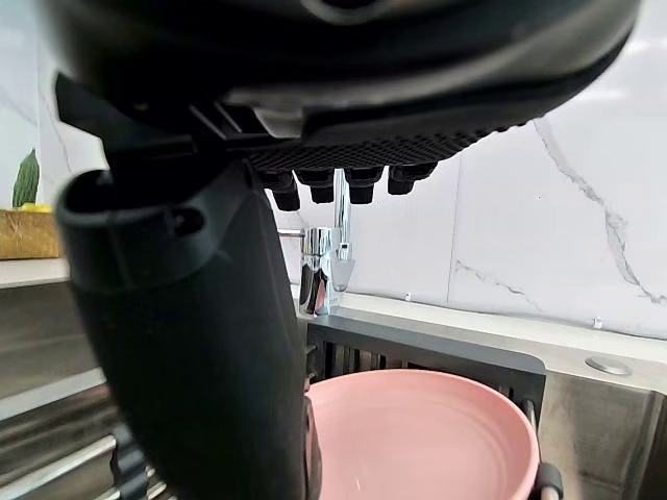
point (x=400, y=352) camera depth: 11.2 inches
point (x=445, y=308) camera range: 16.7 inches
depth separation point (x=592, y=386) to point (x=424, y=197): 7.9 inches
sensor-to-point (x=526, y=408) distance: 8.7 inches
range to point (x=448, y=251): 16.5 inches
camera depth of point (x=591, y=156): 13.6 inches
